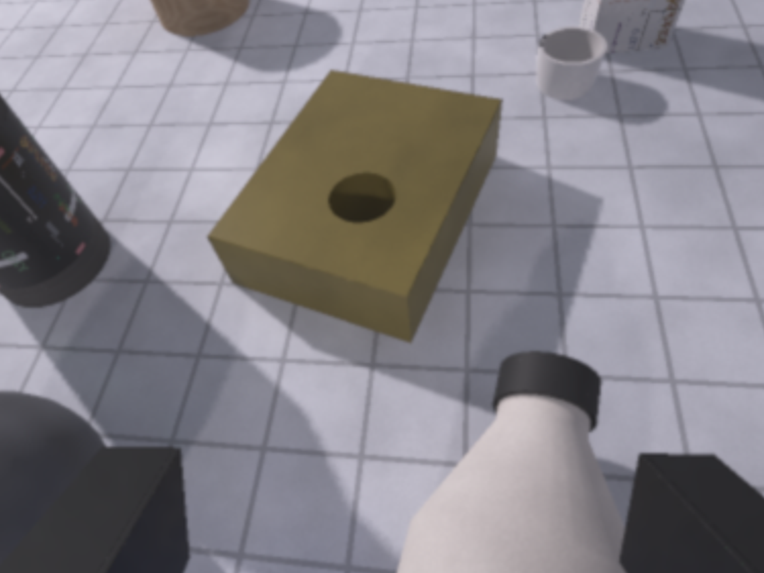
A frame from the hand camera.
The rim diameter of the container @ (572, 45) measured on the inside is 1 in.
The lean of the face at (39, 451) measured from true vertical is 37°.
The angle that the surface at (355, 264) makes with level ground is 0°.
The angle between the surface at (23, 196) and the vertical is 0°.
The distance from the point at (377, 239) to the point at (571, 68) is 6 in.
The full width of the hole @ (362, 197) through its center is 1 in.
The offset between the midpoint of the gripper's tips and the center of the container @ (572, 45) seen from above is 10 in.
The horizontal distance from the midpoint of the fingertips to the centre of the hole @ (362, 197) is 5 in.
